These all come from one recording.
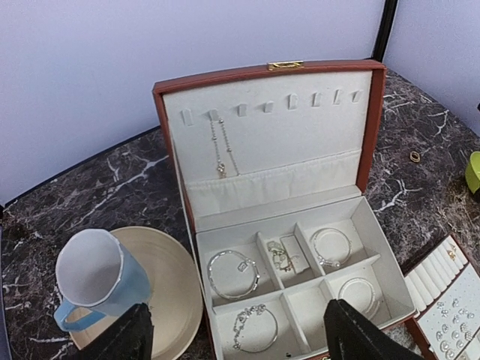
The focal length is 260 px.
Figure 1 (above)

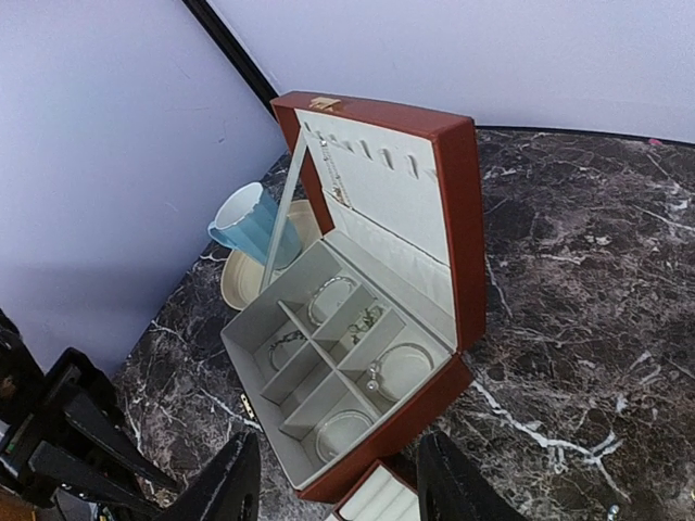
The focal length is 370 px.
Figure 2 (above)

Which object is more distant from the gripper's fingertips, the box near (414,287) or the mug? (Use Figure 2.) The mug
